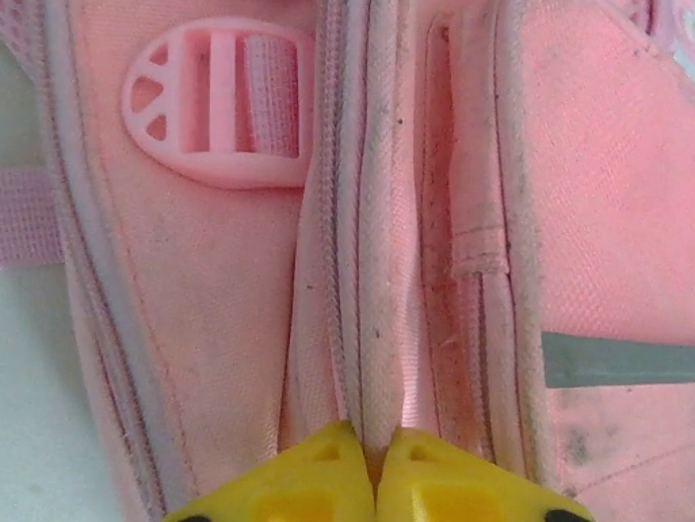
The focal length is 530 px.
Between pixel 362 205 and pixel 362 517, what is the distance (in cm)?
4.8

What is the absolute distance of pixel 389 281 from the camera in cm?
9.0

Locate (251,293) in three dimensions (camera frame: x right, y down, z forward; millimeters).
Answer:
(-24, 8, 133)

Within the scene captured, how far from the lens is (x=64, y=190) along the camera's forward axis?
0.116 meters

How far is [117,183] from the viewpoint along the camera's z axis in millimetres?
119

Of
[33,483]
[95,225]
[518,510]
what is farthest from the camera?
[33,483]

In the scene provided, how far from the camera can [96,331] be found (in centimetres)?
11.8

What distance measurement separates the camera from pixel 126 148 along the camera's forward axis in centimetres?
12.1

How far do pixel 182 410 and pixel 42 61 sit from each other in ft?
0.268

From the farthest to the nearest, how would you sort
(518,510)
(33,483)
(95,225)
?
(33,483) → (95,225) → (518,510)

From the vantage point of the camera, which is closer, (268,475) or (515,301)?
(268,475)

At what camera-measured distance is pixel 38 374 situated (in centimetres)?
14.4

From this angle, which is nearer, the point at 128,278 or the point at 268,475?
the point at 268,475

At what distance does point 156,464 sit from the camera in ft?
0.385

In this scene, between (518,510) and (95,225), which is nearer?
(518,510)

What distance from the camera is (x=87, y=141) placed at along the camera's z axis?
4.58 inches

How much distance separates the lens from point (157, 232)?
0.404 feet

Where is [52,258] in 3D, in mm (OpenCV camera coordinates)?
(-78, -1, 142)

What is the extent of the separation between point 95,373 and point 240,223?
48 millimetres

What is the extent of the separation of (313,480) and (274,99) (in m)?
0.094

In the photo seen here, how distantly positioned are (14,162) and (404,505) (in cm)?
12.7

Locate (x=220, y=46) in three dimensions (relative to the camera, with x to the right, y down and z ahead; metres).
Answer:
(-0.031, -0.052, 0.130)
